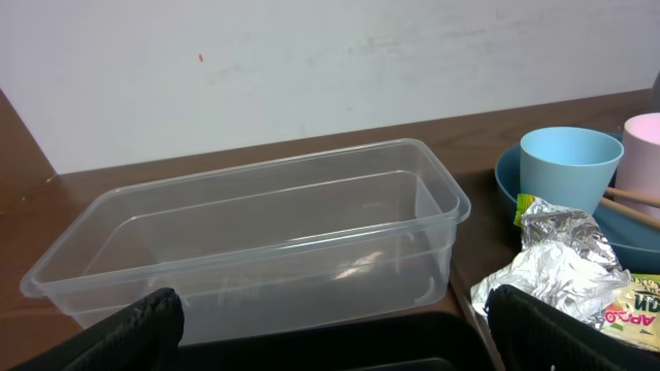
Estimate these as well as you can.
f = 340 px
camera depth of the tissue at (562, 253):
23.7 cm
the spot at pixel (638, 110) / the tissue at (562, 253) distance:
45.0 cm
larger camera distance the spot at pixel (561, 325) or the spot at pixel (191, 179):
The spot at pixel (191, 179)
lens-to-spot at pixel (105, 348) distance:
6.5 cm
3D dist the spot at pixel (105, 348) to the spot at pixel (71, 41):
63.0 cm
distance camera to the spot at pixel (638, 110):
51.6 cm
